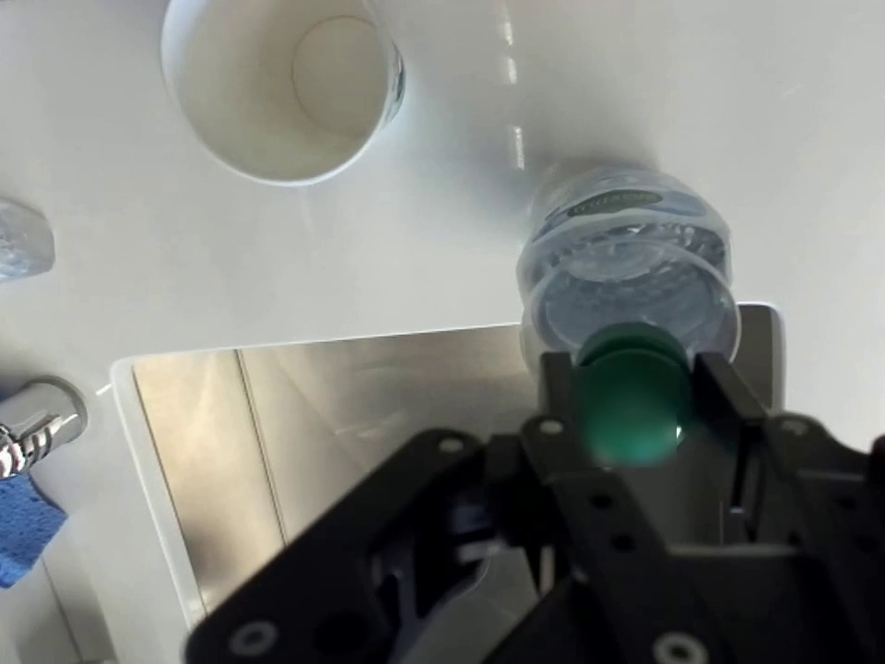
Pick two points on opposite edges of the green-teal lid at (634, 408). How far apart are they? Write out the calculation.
Real span ≈ 3.6 cm
Endpoints: (628, 322), (638, 465)
Span in pixels = sqrt((638 - 628)^2 + (465 - 322)^2) = 143 px
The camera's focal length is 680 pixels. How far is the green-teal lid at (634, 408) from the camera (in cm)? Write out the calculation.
Distance = focal length * real span / span in pixels = 680 * 3.6 / 143 = 17.1 cm
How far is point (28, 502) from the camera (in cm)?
43.3
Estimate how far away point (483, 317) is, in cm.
40.6
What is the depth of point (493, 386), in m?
0.610
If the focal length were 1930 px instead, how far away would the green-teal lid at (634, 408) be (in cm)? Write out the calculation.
Distance = focal length * real span / span in pixels = 1930 * 3.6 / 143 = 48.6 cm
